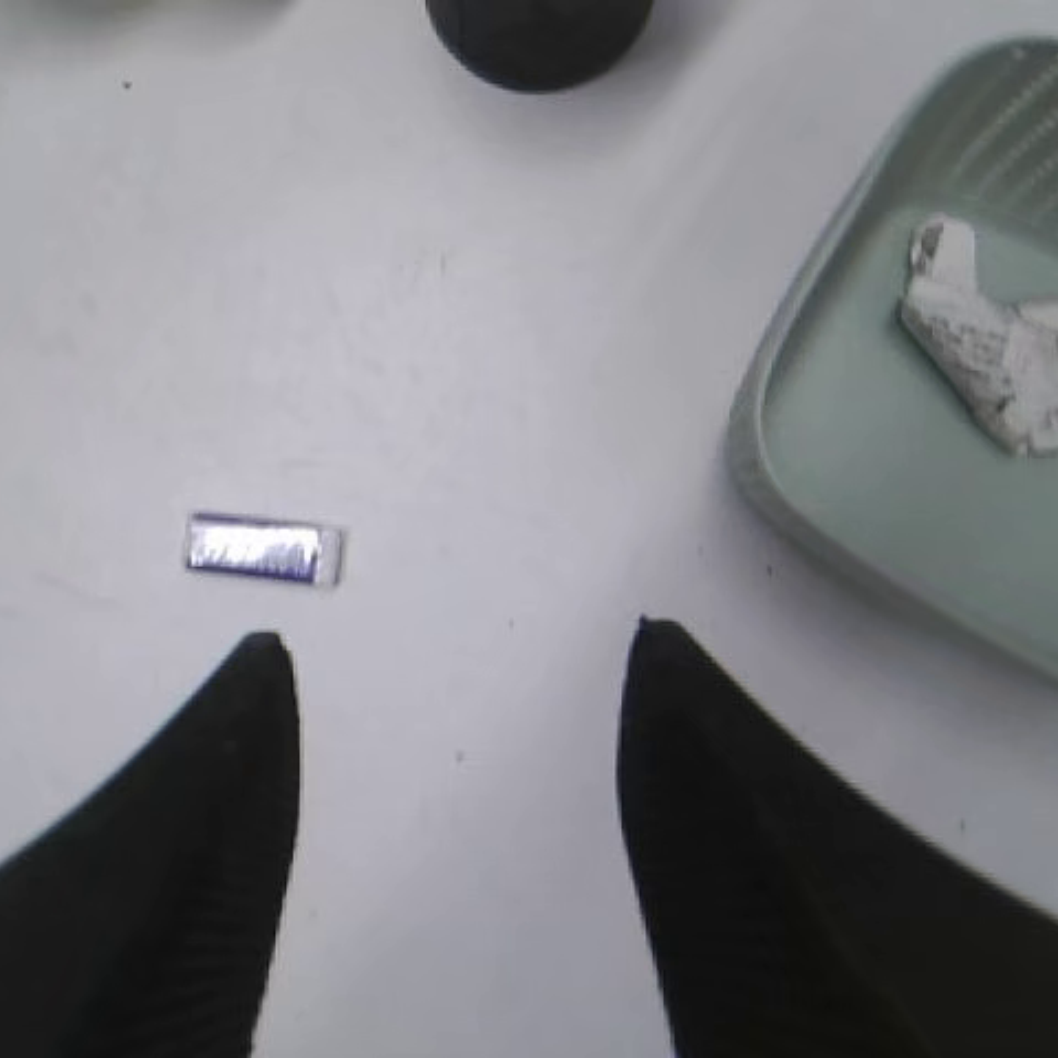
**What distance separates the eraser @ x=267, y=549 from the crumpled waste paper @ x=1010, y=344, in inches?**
9.6 inches

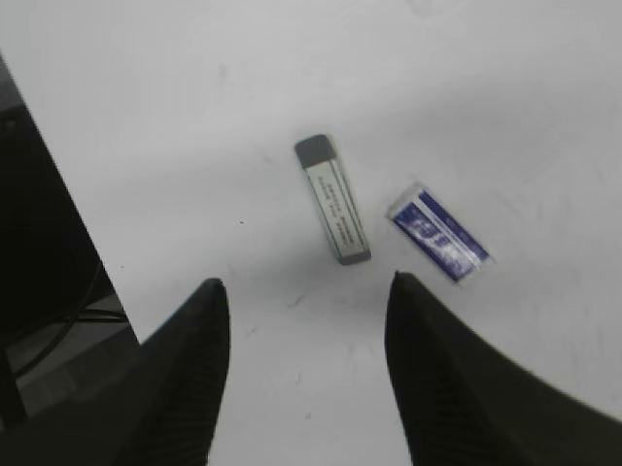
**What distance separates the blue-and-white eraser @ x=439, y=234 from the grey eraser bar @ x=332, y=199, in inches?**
2.0 inches

